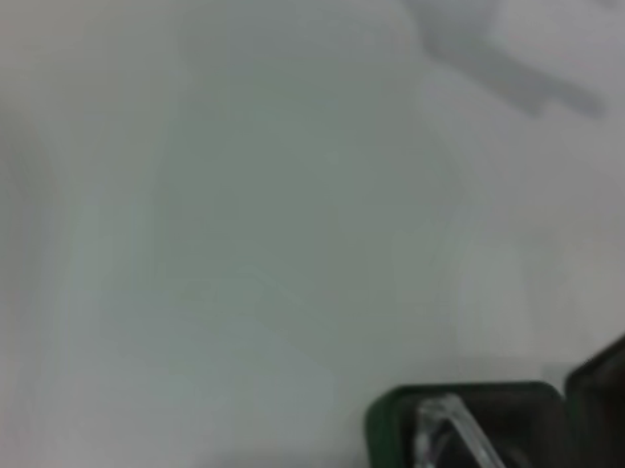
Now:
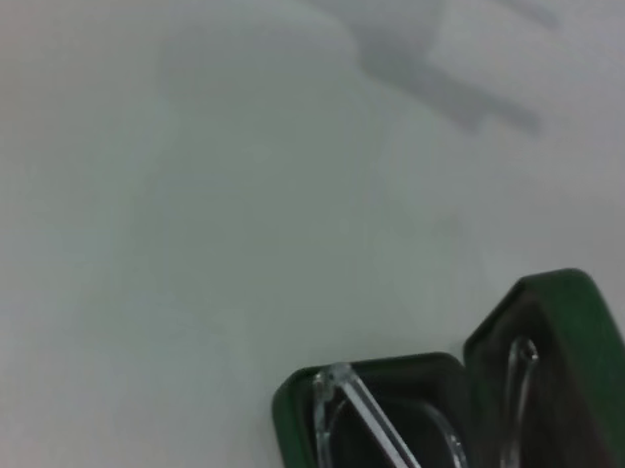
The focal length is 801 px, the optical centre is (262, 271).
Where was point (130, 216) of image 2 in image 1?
[225, 230]
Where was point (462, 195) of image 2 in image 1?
[552, 208]
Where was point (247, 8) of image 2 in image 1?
[337, 9]
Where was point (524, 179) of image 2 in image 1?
[615, 191]
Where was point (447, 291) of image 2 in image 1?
[538, 309]
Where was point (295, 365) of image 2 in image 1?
[388, 386]
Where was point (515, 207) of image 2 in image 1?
[605, 221]
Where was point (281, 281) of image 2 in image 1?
[374, 298]
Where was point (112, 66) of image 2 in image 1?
[205, 72]
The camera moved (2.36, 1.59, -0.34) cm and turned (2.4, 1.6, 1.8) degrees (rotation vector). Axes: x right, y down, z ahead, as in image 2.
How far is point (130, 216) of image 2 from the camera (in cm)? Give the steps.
In image 1: (225, 230)
Lens distortion: small
With the camera's turn undone = (225, 230) rotated by (-2.4, -1.6, -1.8) degrees = (202, 265)
Parallax in x = 202 - 130 = 72 px
Pixels from centre = 202 - 262 = -60 px
Depth = (focal length * move right - pixels from centre * move ahead) / parallax = (801 * 2.36 - (-60) * (-0.34)) / 72 = (1890.36 - 20.4) / 72 = 1869.96 / 72 = 26.0 cm
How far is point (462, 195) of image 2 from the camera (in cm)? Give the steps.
In image 1: (552, 208)
Lens distortion: small
With the camera's turn undone = (552, 208) rotated by (-2.4, -1.6, -1.8) degrees = (525, 233)
Parallax in x = 525 - 462 = 63 px
Pixels from centre = 525 - 262 = 263 px
Depth = (focal length * move right - pixels from centre * move ahead) / parallax = (801 * 2.36 - 263 * (-0.34)) / 63 = (1890.36 - (-89.42)) / 63 = 1979.78 / 63 = 31.4 cm
